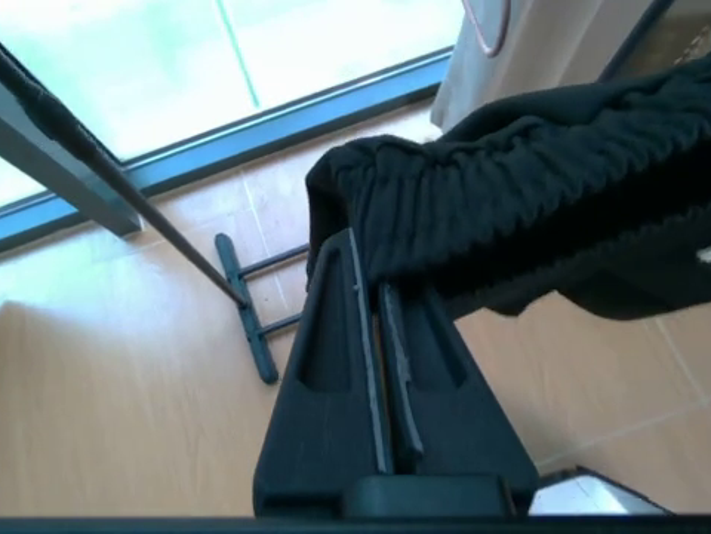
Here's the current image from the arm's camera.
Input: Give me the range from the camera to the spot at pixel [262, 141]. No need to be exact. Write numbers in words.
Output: Fifty-one inches
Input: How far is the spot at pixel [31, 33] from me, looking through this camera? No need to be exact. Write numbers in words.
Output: Thirty-three inches
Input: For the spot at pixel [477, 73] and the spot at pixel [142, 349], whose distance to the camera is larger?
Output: The spot at pixel [142, 349]
